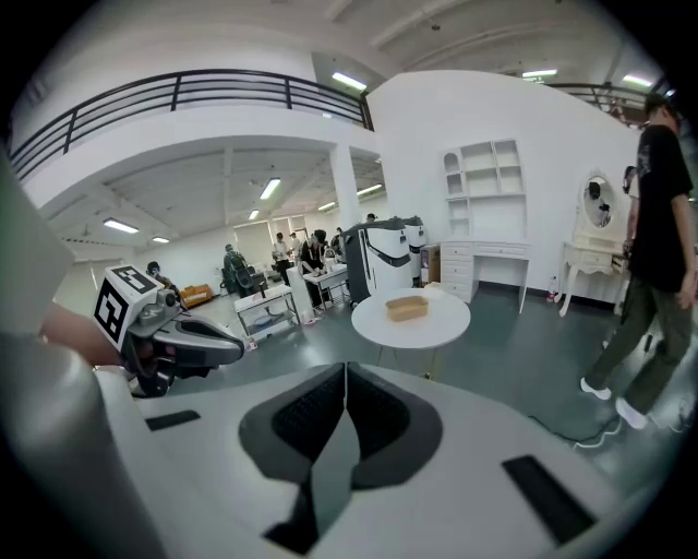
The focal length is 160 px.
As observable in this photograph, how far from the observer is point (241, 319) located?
1.613 m

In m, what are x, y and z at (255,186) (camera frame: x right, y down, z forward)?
(-2.163, -2.268, 3.225)

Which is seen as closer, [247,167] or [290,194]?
[247,167]

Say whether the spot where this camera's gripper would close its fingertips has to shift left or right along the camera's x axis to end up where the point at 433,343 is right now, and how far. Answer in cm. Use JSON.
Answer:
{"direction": "right", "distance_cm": 26.9}

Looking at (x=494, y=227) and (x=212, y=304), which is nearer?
(x=494, y=227)

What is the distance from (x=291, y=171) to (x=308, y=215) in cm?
171.2

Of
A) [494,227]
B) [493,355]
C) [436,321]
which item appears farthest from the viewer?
[494,227]

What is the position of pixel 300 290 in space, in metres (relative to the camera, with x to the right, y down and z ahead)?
(-1.184, 0.192, 3.975)

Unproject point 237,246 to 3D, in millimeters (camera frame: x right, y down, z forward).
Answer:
(-3894, -1298, 5066)

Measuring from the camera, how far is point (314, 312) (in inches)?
93.91

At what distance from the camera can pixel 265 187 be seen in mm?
2859

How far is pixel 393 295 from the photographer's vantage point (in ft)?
2.827

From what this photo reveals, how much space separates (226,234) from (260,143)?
14.999 feet

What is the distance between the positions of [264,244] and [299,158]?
341.7cm

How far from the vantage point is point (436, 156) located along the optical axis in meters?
1.823

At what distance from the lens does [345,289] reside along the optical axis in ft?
10.385

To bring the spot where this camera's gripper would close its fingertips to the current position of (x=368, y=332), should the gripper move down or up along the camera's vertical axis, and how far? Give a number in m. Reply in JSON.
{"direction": "down", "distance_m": 0.126}

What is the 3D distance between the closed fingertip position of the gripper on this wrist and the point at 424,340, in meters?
0.467

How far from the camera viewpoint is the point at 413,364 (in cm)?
115.8

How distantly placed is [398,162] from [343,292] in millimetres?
2475

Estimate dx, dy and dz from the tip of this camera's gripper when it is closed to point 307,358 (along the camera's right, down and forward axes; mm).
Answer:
(-386, 665, 1357)

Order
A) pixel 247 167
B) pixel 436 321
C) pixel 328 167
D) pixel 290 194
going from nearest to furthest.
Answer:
pixel 436 321
pixel 247 167
pixel 328 167
pixel 290 194

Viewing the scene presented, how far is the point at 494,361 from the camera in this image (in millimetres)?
933

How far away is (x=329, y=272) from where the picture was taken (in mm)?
2330

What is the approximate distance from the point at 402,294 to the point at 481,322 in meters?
1.238

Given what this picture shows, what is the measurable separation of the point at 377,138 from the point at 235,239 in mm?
5363

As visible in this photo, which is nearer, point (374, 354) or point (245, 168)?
point (374, 354)
